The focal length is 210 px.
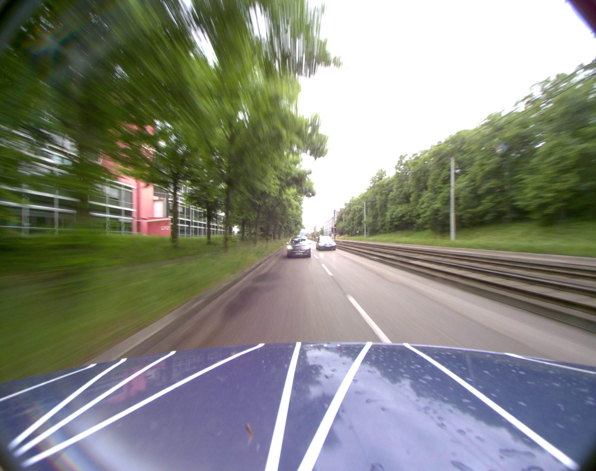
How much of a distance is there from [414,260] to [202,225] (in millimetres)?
56127

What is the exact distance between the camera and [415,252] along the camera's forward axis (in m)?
16.0

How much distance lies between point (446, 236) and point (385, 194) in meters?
23.6

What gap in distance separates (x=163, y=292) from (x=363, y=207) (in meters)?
69.3

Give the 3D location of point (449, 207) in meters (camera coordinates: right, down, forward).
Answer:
(20.68, -4.11, 28.72)

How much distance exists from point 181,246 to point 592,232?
31.5 meters

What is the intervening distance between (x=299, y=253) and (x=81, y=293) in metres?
12.9

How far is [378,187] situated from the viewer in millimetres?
58203

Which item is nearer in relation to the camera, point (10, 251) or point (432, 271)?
point (432, 271)

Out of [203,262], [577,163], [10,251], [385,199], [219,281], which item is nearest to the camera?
[219,281]

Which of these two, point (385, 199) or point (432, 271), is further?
point (385, 199)

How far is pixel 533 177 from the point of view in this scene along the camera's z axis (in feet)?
60.6

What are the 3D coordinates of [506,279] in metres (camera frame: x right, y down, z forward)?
(6.86, 1.38, 6.92)

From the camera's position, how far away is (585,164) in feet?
53.3

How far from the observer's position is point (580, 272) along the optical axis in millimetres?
7665

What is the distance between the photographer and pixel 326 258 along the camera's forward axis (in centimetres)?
1445

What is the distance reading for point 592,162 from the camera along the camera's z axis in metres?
16.0

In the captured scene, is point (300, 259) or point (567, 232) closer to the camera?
point (300, 259)

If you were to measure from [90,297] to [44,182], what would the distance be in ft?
43.5

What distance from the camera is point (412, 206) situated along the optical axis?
40440mm

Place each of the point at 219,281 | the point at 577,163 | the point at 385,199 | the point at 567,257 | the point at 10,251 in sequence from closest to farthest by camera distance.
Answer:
1. the point at 219,281
2. the point at 10,251
3. the point at 567,257
4. the point at 577,163
5. the point at 385,199

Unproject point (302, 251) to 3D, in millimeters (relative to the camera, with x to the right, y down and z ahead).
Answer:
(197, 973, 14426)

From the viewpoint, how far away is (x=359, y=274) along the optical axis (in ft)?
28.3
